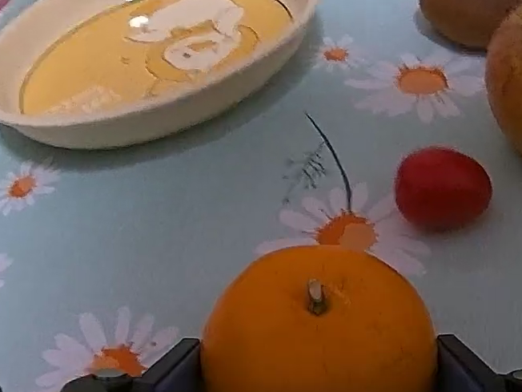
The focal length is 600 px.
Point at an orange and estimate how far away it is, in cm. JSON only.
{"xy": [320, 340], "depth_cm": 12.5}
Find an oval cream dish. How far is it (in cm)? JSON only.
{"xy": [178, 33], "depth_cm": 33.8}
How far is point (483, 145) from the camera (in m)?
0.248
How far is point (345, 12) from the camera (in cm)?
34.0
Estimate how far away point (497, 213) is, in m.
0.220
